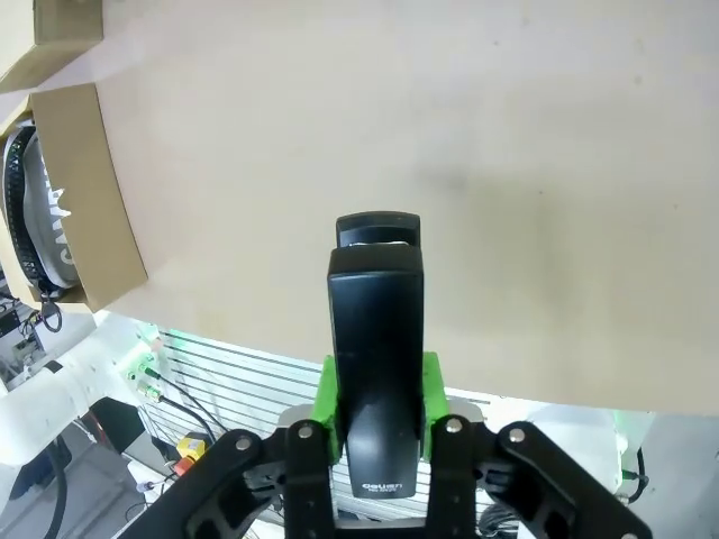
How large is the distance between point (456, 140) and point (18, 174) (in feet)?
1.500

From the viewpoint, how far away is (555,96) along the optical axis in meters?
0.221

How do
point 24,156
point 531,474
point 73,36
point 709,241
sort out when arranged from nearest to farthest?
1. point 531,474
2. point 709,241
3. point 73,36
4. point 24,156

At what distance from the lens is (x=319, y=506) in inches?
3.18

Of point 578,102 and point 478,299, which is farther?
point 478,299

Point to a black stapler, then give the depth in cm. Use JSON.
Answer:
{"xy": [376, 338], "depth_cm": 12.0}

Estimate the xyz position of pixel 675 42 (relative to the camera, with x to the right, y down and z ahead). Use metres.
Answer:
(0.204, -0.151, 0.172)

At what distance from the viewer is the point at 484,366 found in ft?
1.059

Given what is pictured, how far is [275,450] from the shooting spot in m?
0.103

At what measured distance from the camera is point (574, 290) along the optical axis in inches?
10.58

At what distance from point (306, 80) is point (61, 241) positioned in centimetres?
36.7

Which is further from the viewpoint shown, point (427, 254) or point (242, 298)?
point (242, 298)

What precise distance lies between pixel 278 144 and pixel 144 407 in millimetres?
817

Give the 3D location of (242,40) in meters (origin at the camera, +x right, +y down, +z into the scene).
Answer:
(-0.094, -0.188, 0.277)

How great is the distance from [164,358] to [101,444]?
1.846m

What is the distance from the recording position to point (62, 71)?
0.357 meters

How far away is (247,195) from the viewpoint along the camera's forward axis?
33.5cm

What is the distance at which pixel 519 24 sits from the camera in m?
0.209
